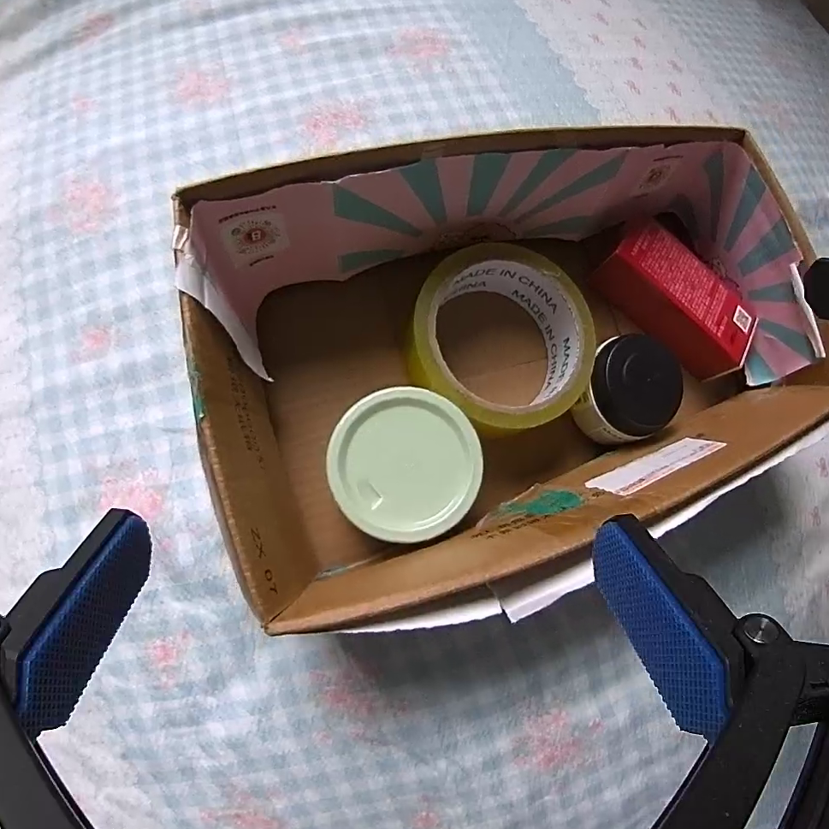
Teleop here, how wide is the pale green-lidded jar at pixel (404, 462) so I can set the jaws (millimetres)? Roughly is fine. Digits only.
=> 71
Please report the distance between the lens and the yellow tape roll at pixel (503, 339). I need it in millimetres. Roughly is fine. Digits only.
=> 292
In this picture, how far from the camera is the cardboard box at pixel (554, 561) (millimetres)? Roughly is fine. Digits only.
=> 178
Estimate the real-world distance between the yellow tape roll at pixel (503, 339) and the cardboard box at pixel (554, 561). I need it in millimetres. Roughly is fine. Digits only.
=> 144
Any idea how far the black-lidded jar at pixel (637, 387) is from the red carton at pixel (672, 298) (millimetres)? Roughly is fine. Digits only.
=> 64
